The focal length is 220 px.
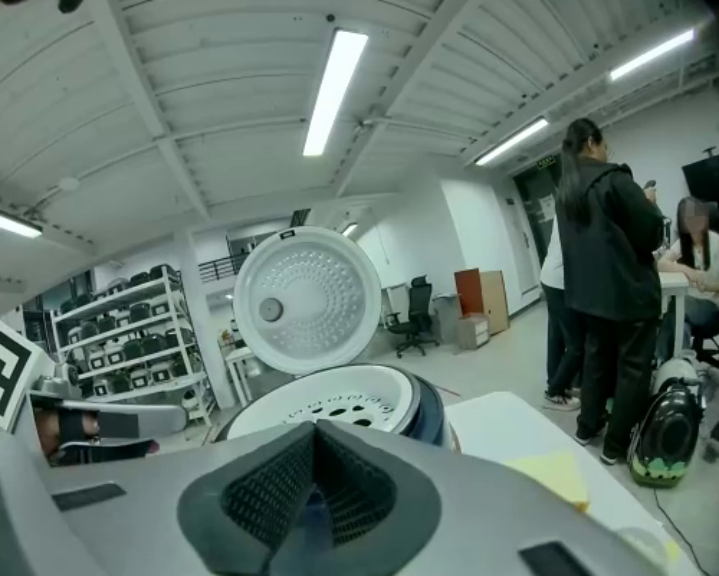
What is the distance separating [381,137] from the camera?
8.334 ft

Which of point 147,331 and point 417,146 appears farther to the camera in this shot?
point 417,146

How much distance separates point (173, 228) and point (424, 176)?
150.29 inches

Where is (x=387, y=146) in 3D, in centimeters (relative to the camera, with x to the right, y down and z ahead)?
(42.9, -190.6, 275.0)

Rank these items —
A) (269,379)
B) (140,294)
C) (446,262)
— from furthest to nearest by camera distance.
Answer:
(446,262), (269,379), (140,294)

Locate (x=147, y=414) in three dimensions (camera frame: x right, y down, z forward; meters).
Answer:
(-0.153, 0.091, 0.096)

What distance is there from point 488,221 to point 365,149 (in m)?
2.334

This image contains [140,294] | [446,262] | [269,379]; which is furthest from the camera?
[446,262]

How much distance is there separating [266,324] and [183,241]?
3.108 m

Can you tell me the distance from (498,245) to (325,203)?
2919 mm

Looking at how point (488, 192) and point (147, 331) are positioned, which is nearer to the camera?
point (147, 331)

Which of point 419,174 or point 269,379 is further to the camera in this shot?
point 419,174

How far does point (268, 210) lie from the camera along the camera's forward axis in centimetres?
296.3

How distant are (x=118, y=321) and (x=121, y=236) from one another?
1284mm

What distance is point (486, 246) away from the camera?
3.337 metres

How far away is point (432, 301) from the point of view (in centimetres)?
325.6

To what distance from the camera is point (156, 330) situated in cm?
202.1

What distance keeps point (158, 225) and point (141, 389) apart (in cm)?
227.1

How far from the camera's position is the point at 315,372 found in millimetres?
345

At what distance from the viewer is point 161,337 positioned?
1.909 m

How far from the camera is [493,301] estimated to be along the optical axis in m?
2.962

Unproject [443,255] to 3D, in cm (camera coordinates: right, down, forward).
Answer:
(130.8, -51.0, 337.8)

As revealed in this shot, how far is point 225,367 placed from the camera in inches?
96.01
